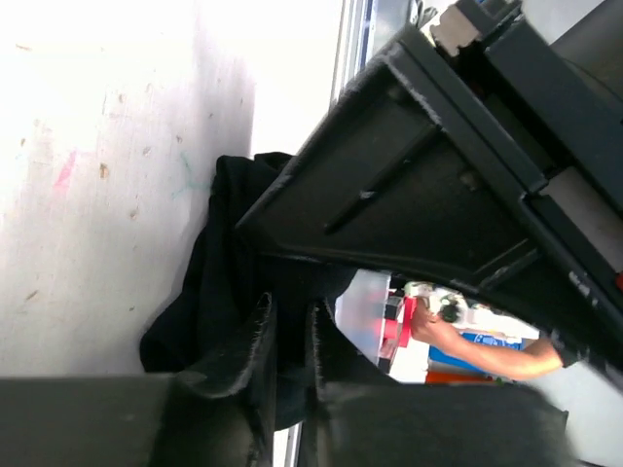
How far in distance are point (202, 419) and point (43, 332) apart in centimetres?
6.0

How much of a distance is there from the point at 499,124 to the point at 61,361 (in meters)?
0.12

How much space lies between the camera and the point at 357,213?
0.12 metres

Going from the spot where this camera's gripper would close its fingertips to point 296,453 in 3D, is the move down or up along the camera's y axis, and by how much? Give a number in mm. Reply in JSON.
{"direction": "down", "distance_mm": 138}

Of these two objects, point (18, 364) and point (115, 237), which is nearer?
point (18, 364)

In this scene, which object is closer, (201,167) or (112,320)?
(112,320)

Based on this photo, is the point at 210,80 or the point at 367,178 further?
the point at 210,80

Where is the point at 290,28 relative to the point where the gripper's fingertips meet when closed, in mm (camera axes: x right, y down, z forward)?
(-6, -131, 45)

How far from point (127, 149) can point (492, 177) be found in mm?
93

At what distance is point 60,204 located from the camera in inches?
3.27

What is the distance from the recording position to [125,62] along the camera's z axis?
96 millimetres

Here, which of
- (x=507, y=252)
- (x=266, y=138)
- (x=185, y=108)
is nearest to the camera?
(x=507, y=252)

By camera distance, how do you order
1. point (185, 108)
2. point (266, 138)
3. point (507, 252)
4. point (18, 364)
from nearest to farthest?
point (18, 364), point (507, 252), point (185, 108), point (266, 138)

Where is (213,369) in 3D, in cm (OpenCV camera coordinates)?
(-2.1, 2.7, 7.8)

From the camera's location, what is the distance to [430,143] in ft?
0.32

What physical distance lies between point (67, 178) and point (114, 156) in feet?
0.05

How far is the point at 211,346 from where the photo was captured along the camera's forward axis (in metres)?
0.12

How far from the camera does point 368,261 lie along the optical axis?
0.12 m

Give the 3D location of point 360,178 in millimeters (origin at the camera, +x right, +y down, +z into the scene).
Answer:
(12, -17, 111)

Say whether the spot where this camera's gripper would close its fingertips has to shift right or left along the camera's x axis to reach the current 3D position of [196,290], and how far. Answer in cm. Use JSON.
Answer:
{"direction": "left", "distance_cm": 3.3}

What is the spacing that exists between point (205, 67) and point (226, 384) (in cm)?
10.6

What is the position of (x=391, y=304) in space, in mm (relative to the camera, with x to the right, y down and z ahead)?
(152, 138, 780)

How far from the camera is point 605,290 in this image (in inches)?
3.46

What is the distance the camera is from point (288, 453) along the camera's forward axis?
0.27 metres

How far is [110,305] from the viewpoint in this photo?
0.10m

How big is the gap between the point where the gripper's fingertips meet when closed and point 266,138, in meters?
0.08

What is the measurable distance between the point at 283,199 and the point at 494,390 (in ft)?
0.33
